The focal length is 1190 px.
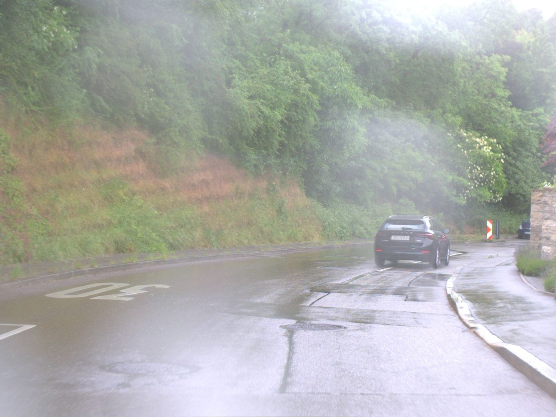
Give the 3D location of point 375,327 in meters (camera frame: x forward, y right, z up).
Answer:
(14.38, 1.18, -1.42)

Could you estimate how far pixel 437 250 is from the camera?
105ft

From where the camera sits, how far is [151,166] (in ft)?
119

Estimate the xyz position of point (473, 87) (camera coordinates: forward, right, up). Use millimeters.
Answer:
(72118, 11858, 7310)

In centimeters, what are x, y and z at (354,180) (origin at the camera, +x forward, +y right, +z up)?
(5841, 374, 136)

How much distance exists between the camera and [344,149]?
174 feet

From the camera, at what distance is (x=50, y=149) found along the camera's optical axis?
94.6 ft

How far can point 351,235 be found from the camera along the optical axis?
174ft

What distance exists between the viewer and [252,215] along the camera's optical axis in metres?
42.7

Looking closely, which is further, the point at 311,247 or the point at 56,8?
the point at 311,247

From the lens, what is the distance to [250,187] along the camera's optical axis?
144ft

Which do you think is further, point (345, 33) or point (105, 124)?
point (345, 33)

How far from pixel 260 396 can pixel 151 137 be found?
94.9 feet

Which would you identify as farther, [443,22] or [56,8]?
[443,22]

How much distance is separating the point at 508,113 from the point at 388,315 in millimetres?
59847

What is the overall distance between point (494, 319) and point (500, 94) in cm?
6408

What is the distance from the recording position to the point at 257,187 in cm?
4472

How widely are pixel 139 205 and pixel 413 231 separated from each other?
7.59 m

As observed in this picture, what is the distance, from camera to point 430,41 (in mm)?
72358

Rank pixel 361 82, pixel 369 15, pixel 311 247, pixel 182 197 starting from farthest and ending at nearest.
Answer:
pixel 369 15 > pixel 361 82 > pixel 311 247 > pixel 182 197

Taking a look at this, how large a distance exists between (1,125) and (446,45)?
47.0m

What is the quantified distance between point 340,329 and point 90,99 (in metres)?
18.1

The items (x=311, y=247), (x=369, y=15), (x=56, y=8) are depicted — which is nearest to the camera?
(x=56, y=8)
